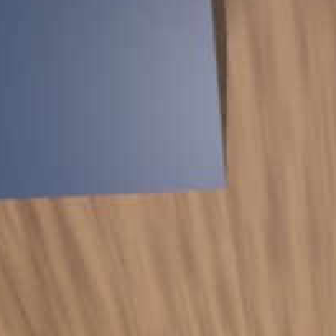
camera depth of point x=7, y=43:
0.155 metres
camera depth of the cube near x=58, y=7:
0.150 metres
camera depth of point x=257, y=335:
0.282 metres
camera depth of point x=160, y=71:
0.157 metres
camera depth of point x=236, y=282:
0.268 metres
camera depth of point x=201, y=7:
0.149 metres
